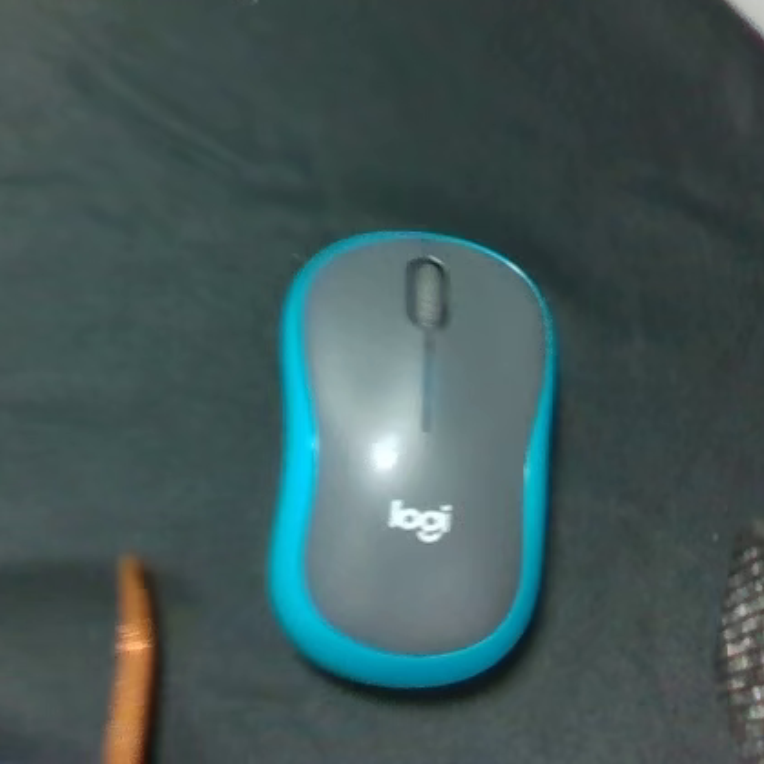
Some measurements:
Euclidean distance to the mouse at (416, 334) from fingertips: 10.8 centimetres
